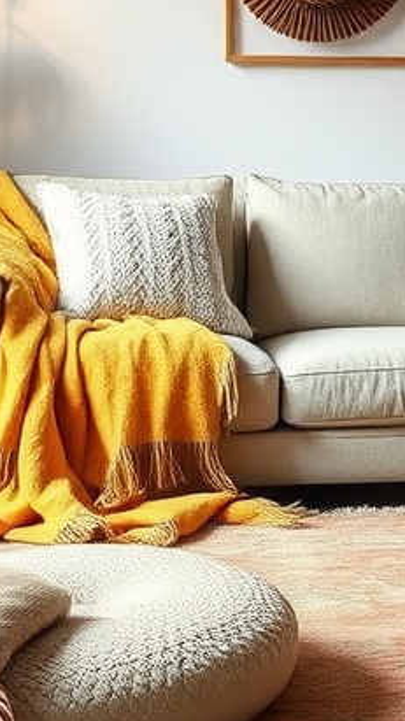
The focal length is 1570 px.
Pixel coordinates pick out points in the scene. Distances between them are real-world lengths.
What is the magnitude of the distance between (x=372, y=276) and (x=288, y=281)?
0.24 m

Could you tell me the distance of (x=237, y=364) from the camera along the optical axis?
3889 mm

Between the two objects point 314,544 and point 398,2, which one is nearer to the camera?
point 314,544

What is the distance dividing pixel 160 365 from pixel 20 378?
1.11 ft

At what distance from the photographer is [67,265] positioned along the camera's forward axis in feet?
13.6

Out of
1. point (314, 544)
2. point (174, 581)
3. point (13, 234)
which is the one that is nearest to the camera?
point (174, 581)

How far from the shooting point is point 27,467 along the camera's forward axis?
3.74m

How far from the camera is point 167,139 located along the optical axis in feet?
16.0

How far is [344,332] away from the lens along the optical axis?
4244mm

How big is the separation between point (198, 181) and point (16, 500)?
1.21 m

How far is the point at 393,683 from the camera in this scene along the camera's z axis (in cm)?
269

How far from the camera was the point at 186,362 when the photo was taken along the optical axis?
3839 mm

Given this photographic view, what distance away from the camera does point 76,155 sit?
488 cm

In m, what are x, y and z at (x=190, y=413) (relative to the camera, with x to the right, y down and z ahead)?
(-0.03, 0.13, 3.84)

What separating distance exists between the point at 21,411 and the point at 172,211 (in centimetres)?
77

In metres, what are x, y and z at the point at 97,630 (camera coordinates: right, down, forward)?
(-0.15, 0.39, 2.36)

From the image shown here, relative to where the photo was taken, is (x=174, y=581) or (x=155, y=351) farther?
(x=155, y=351)

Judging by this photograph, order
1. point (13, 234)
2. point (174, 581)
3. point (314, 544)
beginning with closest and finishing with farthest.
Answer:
point (174, 581)
point (314, 544)
point (13, 234)

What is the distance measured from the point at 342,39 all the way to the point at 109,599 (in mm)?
2677

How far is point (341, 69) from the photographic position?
16.0 feet

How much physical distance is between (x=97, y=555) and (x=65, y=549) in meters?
0.08

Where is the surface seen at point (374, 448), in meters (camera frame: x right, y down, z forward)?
(0.43, 0.22, 3.93)

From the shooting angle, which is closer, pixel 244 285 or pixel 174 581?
pixel 174 581
